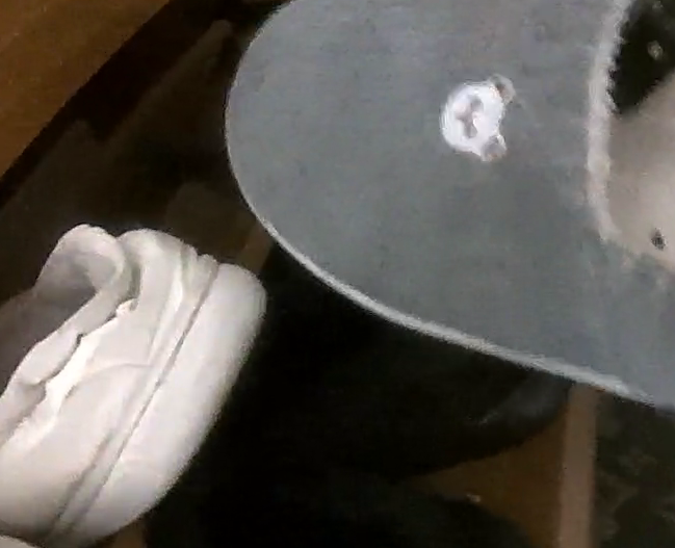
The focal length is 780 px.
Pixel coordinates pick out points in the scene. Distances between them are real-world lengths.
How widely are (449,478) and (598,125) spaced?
19.9cm

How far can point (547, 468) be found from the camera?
30.2 centimetres

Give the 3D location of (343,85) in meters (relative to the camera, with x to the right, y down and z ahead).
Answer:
(0.001, -0.060, 0.243)

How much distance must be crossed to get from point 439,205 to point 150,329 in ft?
0.296

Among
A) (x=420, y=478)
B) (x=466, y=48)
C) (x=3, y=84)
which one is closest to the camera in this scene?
(x=466, y=48)

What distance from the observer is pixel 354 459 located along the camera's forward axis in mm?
303

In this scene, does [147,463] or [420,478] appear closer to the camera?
[147,463]

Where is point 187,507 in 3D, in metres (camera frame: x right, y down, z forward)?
(-0.057, 0.084, 0.273)

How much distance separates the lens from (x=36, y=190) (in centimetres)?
52.5

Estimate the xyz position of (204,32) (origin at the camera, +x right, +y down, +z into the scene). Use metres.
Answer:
(-0.102, -0.181, 0.553)

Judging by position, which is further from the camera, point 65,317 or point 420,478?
point 420,478

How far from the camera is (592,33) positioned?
181 millimetres

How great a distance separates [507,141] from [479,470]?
0.176 metres

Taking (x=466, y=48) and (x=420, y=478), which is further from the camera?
(x=420, y=478)

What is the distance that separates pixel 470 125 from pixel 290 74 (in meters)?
0.085

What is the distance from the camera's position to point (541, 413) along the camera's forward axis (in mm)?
316

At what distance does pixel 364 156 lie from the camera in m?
0.231

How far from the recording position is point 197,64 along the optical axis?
1.749ft

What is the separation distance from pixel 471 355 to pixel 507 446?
46 mm

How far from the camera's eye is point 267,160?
263 mm

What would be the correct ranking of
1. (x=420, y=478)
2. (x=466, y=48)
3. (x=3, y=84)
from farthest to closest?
(x=420, y=478) > (x=3, y=84) > (x=466, y=48)

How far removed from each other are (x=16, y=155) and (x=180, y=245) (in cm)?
7.0

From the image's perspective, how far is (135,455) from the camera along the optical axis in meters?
0.214
